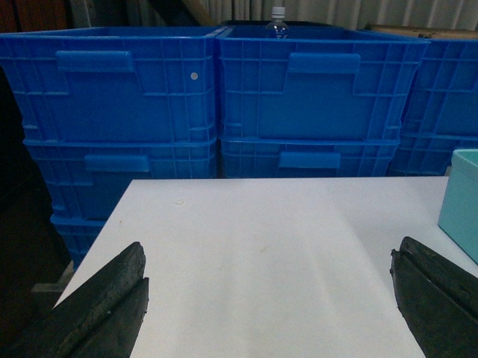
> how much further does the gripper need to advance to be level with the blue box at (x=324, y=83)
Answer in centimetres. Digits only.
40.7
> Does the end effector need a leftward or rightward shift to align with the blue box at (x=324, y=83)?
right
